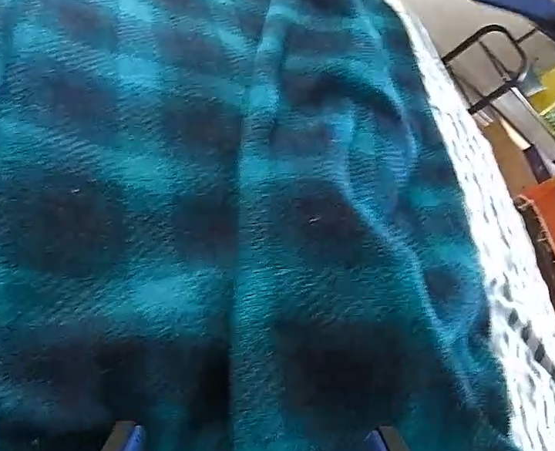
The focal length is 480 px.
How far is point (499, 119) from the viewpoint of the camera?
6.610 ft

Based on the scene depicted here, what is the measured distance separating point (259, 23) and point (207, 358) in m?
0.212

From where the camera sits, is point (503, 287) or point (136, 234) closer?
point (136, 234)

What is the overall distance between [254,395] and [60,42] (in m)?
0.149

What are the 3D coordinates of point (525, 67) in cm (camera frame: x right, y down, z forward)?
(107.6, -73.9, 181.1)

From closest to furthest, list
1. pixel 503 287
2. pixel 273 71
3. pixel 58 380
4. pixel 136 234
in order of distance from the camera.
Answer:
pixel 58 380
pixel 136 234
pixel 273 71
pixel 503 287

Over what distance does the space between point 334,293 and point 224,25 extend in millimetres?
172

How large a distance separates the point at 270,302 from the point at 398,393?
52 millimetres

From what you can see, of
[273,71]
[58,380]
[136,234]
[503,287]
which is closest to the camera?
[58,380]

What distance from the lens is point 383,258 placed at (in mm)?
156

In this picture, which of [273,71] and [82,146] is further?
[273,71]

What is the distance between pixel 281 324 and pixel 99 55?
13.0 cm

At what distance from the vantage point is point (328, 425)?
12.9cm

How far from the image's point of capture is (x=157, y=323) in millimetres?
129

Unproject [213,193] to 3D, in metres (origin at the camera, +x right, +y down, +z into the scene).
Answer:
(-0.023, -0.012, 0.170)

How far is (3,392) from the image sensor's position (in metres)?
0.092

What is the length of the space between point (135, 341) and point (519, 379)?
297mm

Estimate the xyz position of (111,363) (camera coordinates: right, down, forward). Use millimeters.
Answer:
(-44, 35, 115)

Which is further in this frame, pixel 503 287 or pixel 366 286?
pixel 503 287

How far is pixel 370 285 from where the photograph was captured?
0.491 ft

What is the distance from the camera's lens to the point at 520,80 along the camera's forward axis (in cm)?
184.7

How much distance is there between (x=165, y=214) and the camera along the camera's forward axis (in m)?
0.153

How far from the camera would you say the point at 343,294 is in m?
0.145
